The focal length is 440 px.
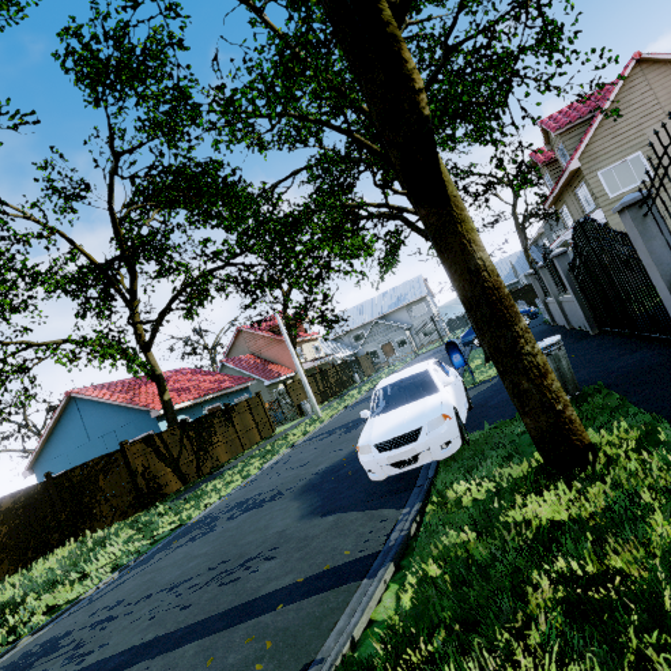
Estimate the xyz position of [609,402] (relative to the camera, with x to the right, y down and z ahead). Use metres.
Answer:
(3.61, 0.87, 5.66)

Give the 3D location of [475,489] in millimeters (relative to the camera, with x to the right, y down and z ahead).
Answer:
(1626, 1769, 5053)

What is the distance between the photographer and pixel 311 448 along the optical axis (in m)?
14.7

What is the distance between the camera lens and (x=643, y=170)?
1956 cm

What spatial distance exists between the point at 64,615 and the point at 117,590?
986mm

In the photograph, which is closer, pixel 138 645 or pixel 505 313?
pixel 505 313

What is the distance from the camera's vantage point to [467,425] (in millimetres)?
8472

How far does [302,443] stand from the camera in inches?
675

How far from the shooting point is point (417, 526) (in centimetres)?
516

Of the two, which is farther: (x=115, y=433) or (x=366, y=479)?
(x=115, y=433)

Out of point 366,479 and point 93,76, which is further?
point 93,76

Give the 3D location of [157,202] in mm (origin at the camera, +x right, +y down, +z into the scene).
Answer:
(-8661, -6529, 21267)

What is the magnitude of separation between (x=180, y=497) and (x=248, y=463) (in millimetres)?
2666

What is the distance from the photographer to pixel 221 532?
877 cm

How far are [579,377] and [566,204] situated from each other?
2144cm

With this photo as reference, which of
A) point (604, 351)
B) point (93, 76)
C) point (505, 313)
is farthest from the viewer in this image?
point (93, 76)

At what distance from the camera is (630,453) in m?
3.91

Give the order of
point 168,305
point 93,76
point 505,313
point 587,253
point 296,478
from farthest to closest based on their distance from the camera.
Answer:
point 168,305 > point 93,76 > point 296,478 > point 587,253 > point 505,313

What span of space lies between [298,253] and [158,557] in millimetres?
9351

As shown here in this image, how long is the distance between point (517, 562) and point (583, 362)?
22.5 ft

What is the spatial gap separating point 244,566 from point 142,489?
1175 centimetres

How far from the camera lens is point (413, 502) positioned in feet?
19.3

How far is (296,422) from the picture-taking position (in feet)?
89.7
